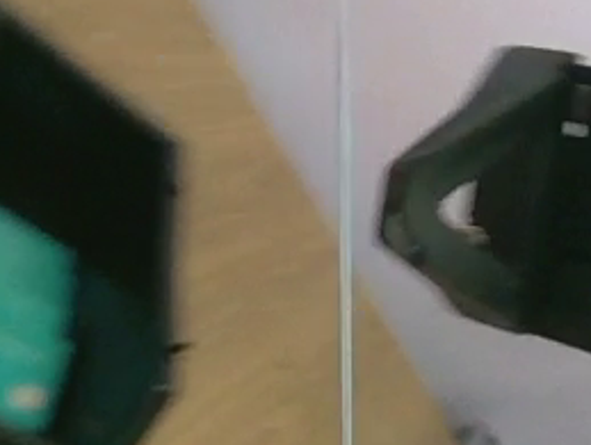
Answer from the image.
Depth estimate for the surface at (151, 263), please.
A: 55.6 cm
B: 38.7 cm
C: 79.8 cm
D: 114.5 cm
B: 38.7 cm
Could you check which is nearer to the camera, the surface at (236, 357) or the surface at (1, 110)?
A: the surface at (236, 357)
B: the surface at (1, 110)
B: the surface at (1, 110)
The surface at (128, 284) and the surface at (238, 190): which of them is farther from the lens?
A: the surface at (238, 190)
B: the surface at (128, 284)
A: the surface at (238, 190)
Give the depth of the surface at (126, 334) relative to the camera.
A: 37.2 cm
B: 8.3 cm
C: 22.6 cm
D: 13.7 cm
A: 37.2 cm
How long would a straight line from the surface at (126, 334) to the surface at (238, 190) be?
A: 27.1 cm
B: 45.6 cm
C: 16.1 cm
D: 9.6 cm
A: 27.1 cm
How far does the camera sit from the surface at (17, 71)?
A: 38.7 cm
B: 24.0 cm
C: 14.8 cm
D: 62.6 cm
A: 38.7 cm
